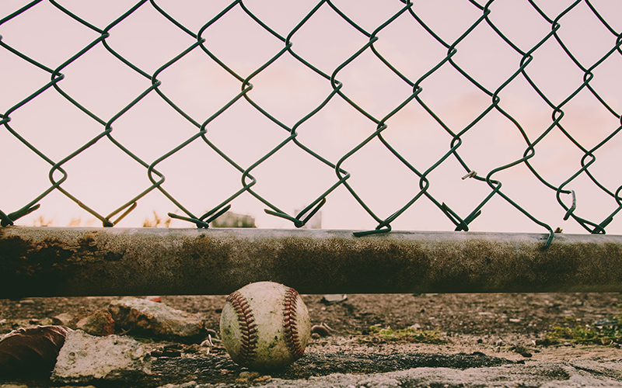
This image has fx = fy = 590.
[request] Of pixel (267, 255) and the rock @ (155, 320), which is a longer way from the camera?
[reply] the rock @ (155, 320)
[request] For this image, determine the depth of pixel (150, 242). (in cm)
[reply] ~41.8 cm
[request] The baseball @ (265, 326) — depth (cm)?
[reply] ~47.2 cm
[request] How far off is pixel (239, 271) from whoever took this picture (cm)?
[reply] ~42.6 cm
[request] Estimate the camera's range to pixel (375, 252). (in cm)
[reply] ~44.1 cm
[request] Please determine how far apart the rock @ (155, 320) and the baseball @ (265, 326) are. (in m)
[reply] ~0.229 m
